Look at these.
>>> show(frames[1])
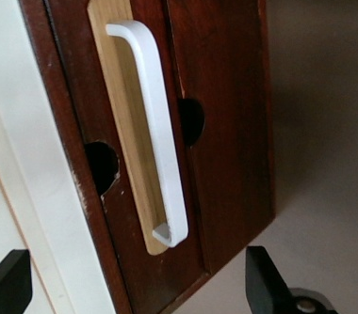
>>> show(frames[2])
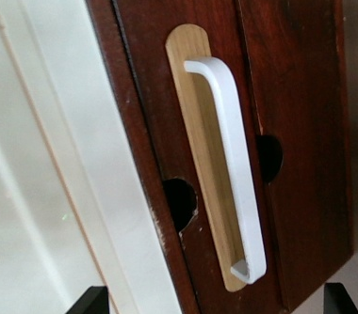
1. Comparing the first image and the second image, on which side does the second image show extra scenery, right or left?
left
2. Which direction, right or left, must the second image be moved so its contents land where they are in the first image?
left
